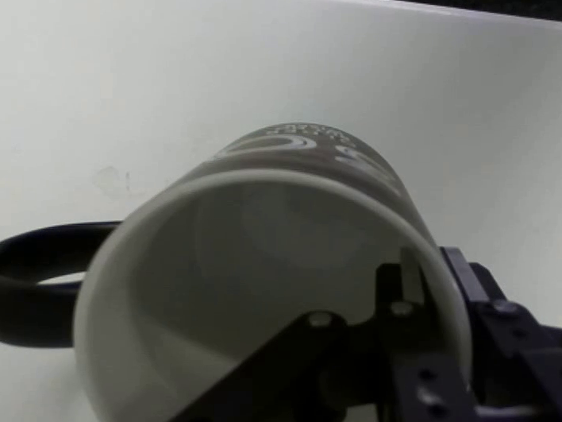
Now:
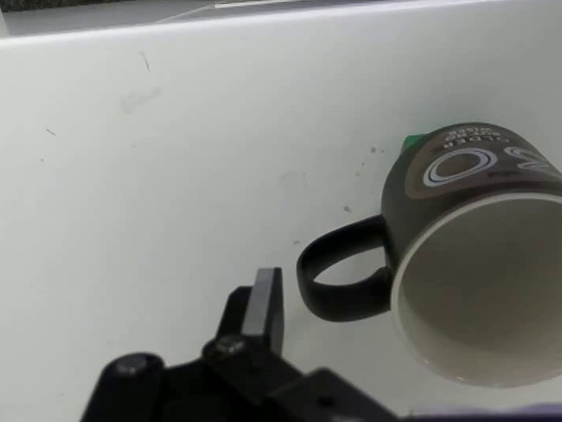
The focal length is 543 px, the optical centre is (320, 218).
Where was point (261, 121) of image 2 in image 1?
[85, 94]
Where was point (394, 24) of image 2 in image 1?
[264, 11]
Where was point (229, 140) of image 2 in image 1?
[41, 109]
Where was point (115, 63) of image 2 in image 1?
out of view
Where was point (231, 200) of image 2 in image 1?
[29, 188]
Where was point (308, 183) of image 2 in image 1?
[130, 186]
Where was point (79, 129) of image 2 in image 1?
out of view
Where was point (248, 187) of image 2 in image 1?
[54, 175]
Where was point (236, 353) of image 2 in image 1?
on the gripper
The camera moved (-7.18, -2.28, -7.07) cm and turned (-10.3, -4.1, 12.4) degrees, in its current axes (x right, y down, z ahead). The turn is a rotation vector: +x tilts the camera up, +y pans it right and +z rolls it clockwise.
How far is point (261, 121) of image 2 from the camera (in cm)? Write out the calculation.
Match in image 1: (85, 94)
Lens distortion: small
Corrected for the turn = (85, 94) rotated by (10.3, 4.1, -12.4) degrees = (87, 44)
Disparity in x = 87 − 261 = -174 px
Pixels from centre = 87 − 320 = -233 px
Depth = (focal length × move right − pixels from centre × move ahead) / disparity = (543 × (-7.18) − (-233) × (-7.07)) / (-174) = (-3898.74 − 1647.31) / (-174) = -5546.05 / (-174) = 31.9 cm
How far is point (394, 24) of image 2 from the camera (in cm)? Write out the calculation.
Match in image 1: (264, 11)
Lens distortion: small
Corrected for the turn = (264, 11) rotated by (10.3, 4.1, -12.4) degrees = (242, -93)
Disparity in x = 242 − 394 = -152 px
Pixels from centre = 242 − 320 = -78 px
Depth = (focal length × move right − pixels from centre × move ahead) / disparity = (543 × (-7.18) − (-78) × (-7.07)) / (-152) = (-3898.74 − 551.46) / (-152) = -4450.2 / (-152) = 29.3 cm
